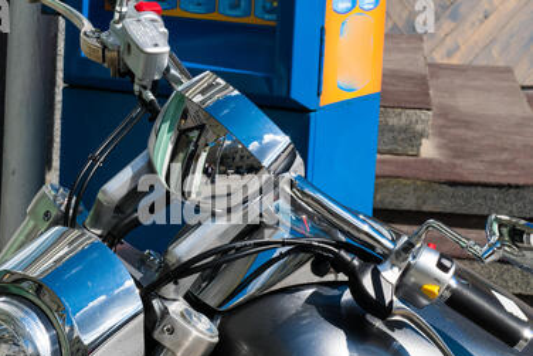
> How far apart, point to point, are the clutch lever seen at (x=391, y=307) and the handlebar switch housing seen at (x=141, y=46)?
~0.48 metres.
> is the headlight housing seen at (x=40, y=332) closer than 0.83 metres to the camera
No.
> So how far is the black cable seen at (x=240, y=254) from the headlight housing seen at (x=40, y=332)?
~0.29 metres.
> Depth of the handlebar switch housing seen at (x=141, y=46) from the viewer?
~1.82 metres.
